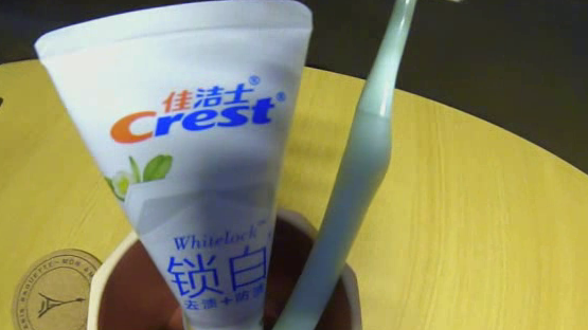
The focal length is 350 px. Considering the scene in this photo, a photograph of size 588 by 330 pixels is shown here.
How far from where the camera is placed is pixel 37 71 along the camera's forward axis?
40.6 cm

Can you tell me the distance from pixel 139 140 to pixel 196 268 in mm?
37

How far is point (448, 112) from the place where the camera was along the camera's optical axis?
0.35 m

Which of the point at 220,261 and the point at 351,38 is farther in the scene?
the point at 351,38

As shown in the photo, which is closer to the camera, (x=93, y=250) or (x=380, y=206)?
(x=93, y=250)

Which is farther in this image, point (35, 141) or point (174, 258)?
point (35, 141)

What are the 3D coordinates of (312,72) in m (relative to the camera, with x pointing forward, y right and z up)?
(0.369, 0.024, 0.118)

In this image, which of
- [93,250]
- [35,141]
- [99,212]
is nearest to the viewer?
[93,250]

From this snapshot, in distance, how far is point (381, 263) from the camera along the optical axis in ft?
0.72

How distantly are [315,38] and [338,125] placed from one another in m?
0.11

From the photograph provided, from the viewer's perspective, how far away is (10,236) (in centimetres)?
20.9

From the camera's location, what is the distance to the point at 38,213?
0.746ft

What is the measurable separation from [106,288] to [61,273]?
0.17m

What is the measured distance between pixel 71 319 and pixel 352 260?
0.651 ft

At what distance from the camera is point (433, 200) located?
261 mm

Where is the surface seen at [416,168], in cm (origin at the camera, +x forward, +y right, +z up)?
(28.3, 10.5, 0.2)

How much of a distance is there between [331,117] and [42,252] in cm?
27.9

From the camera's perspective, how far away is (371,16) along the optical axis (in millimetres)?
274

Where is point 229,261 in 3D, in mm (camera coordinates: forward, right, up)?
(76, -15, -26)

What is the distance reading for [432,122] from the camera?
1.089 ft

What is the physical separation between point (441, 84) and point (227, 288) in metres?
0.33

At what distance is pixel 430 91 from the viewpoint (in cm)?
34.3

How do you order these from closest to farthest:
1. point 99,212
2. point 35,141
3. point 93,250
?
1. point 93,250
2. point 99,212
3. point 35,141
